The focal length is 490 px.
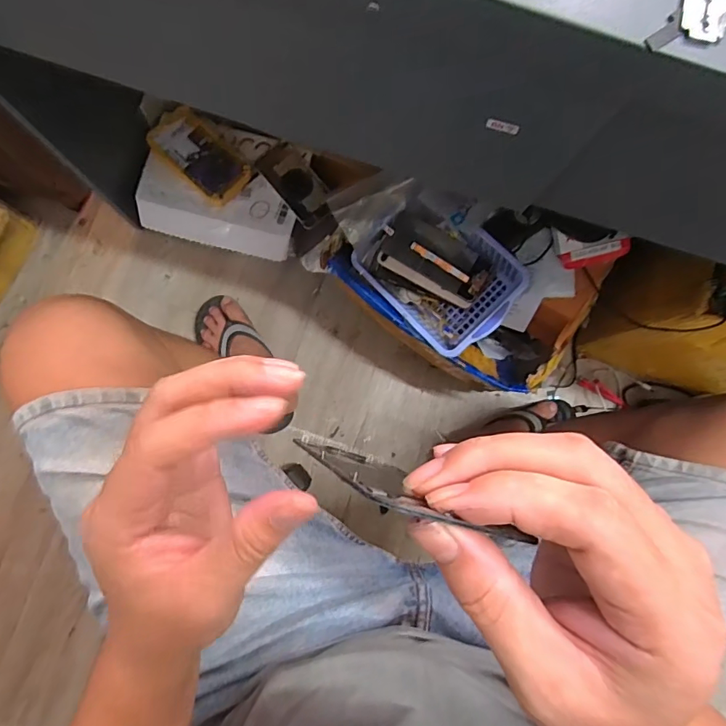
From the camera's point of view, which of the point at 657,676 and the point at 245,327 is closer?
the point at 657,676

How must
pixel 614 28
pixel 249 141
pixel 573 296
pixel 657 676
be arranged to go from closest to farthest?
pixel 657 676 < pixel 614 28 < pixel 573 296 < pixel 249 141

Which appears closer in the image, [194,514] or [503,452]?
[503,452]

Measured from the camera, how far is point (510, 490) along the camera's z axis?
0.15 metres

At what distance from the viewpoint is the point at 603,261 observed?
2.341 ft

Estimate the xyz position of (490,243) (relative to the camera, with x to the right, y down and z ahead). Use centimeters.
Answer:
(18.4, -17.2, 70.4)

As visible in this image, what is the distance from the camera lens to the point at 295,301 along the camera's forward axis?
92.9cm

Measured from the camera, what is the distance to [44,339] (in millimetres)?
398

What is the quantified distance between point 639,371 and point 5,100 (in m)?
1.09

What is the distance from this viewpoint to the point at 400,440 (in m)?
0.93

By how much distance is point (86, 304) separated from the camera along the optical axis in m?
0.42

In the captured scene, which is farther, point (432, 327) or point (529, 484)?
point (432, 327)

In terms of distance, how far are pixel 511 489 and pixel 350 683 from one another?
269mm

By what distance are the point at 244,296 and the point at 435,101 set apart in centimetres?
47.2

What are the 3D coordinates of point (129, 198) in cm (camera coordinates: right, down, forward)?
(-40.2, -28.2, 84.0)

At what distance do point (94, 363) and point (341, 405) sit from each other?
1.807 ft

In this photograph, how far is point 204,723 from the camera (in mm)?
376

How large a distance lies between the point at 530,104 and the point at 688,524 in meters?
0.53

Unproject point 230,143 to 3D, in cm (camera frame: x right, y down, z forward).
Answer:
(-23.3, -38.4, 85.7)

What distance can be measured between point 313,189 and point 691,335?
63.5 cm

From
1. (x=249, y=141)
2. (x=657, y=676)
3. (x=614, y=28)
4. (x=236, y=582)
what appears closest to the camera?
(x=657, y=676)

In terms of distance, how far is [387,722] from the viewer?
0.32 m

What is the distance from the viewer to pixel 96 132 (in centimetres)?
71.0
